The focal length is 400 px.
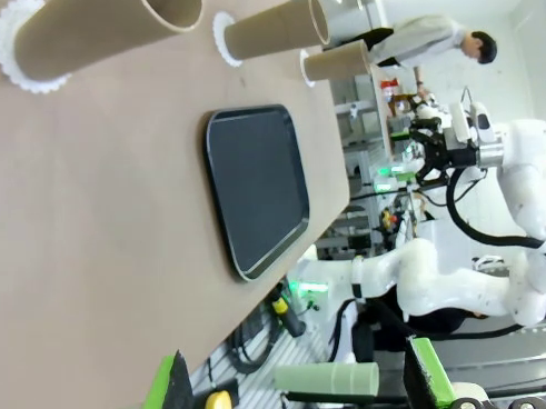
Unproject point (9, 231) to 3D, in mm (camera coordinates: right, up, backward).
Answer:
(-211, -21, -277)

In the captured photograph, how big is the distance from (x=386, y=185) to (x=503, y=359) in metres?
2.52

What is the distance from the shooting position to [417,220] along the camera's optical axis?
2818 mm

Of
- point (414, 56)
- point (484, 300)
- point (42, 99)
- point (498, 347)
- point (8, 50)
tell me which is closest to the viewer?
point (8, 50)

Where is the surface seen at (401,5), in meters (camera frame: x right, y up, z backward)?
(1.314, 2.039, -3.650)

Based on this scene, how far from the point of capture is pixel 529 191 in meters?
0.65

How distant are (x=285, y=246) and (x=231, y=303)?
200 millimetres

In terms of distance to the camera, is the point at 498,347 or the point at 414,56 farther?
the point at 498,347

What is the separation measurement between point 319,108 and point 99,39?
857 mm

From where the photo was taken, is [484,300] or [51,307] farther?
[484,300]

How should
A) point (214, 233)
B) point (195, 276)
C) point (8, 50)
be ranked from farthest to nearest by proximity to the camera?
1. point (214, 233)
2. point (195, 276)
3. point (8, 50)

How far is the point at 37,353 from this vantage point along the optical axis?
0.28 m

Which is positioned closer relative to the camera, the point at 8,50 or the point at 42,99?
the point at 8,50

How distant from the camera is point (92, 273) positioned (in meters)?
0.35

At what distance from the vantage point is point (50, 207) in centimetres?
31.7

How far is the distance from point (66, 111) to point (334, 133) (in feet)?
2.99

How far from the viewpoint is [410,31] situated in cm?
226.5

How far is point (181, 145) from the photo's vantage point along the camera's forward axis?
19.86 inches

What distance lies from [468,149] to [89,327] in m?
0.66

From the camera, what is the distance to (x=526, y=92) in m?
4.24

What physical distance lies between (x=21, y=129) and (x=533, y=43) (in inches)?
205.58

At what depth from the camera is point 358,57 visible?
0.90 meters

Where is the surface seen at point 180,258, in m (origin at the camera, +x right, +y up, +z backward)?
(-0.111, -0.065, -0.478)
